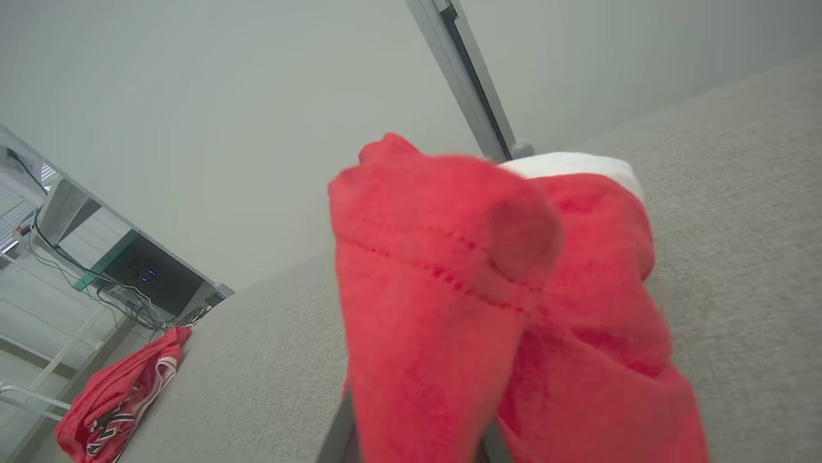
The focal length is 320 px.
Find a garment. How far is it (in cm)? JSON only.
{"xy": [101, 420], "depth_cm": 33.6}
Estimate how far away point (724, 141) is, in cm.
18.9
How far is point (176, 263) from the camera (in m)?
1.970
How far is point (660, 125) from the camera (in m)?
0.238
